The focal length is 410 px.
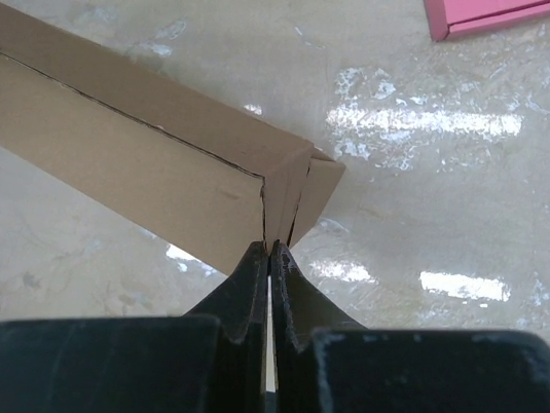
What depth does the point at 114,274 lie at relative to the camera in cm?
40.1

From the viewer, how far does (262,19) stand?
1.123 ft

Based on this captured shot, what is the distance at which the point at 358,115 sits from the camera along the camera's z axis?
1.085 ft

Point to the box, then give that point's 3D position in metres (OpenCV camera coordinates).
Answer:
(121, 144), at (-0.068, -0.028, 0.178)

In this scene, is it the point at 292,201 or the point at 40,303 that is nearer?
the point at 292,201

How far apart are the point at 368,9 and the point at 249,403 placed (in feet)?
1.08

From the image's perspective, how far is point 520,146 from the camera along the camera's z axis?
0.30 m

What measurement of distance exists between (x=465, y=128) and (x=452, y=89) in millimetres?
32

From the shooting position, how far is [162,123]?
167 mm

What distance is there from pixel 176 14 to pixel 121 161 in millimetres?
237

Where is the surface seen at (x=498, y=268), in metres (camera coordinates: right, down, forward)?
(0.174, 0.049, 0.315)

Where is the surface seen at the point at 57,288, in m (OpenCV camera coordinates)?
(-0.228, 0.086, 0.421)

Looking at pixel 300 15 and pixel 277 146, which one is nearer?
pixel 277 146

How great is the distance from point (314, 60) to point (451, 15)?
10.7 centimetres

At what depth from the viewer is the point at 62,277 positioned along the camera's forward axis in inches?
16.45

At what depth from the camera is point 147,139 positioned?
17.1 centimetres

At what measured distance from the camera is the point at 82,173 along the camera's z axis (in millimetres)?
195

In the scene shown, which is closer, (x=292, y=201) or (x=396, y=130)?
(x=292, y=201)
